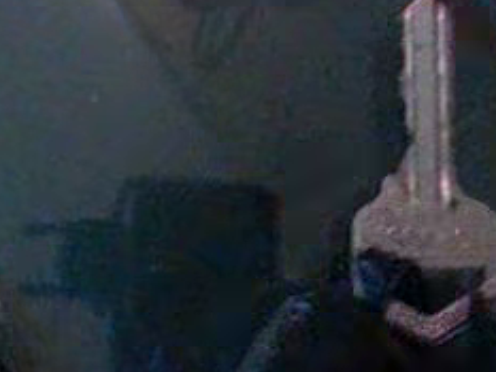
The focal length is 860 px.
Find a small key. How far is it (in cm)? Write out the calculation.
Location: (422, 222)
Edge pixels: (403, 14), (438, 341)
Span in pixels = √((438 − 403)² + (341 − 14)²) = 329 px
Physical span ≈ 4.5 cm
Distance from the camera = focal length × physical span ÷ span in pixels = 860 × 4.5 ÷ 329 = 11.8 cm
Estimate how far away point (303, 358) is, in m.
0.079
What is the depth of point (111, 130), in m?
0.116
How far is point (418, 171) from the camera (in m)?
0.116
